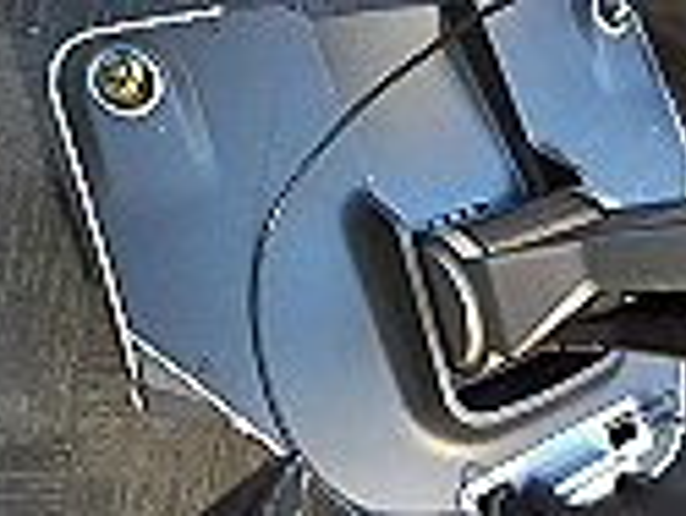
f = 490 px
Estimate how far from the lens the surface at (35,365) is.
63.4 centimetres
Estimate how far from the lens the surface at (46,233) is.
64.9 centimetres
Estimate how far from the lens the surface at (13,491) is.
61.4 centimetres
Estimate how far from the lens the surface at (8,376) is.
62.2 centimetres
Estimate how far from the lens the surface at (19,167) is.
64.2 centimetres
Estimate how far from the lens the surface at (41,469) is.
62.6 centimetres
